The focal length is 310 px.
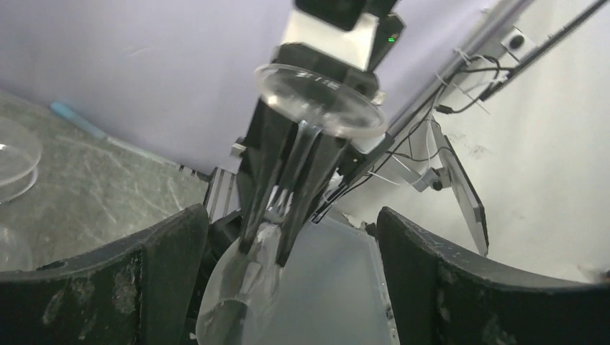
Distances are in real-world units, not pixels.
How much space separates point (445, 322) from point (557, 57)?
1071 mm

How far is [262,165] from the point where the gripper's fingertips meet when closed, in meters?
0.037

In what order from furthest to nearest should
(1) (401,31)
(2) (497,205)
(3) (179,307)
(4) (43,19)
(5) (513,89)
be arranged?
(2) (497,205) → (5) (513,89) → (4) (43,19) → (1) (401,31) → (3) (179,307)

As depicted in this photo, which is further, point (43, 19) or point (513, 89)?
point (513, 89)

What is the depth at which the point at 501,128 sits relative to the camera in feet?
3.218

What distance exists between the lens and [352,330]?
69.0 cm

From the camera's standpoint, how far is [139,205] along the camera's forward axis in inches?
23.74

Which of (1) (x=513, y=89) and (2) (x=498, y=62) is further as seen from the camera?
(1) (x=513, y=89)

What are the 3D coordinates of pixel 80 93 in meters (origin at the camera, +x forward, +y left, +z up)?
(0.652, 0.474, 0.173)

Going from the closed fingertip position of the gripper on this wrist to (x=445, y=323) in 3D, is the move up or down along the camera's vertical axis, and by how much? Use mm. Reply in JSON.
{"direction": "down", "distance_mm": 20}

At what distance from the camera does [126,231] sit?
55.1 centimetres

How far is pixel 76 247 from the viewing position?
48.7 cm

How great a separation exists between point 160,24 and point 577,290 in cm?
68.3

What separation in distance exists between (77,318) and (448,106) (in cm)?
67.8

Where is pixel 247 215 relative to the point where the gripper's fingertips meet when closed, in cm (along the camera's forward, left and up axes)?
(1.9, 2.4, -0.5)

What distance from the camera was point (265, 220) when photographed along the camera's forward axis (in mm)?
175

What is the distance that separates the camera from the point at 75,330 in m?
0.064

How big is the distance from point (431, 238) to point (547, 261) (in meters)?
1.775

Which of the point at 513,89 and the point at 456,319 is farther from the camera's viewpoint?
the point at 513,89

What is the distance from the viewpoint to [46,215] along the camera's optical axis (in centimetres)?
49.5

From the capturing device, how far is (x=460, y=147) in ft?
3.354

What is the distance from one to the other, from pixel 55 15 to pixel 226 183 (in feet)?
1.515

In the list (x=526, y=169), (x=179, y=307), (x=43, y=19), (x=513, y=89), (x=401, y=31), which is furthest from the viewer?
(x=526, y=169)

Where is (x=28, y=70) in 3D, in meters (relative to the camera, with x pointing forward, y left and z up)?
(0.617, 0.554, 0.210)

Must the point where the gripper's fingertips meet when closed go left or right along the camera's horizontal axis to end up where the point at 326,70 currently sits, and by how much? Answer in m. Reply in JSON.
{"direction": "right", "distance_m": 0.020}

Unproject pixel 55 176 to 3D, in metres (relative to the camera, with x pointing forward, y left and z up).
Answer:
(0.547, 0.443, -0.004)

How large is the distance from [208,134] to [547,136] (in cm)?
106.3
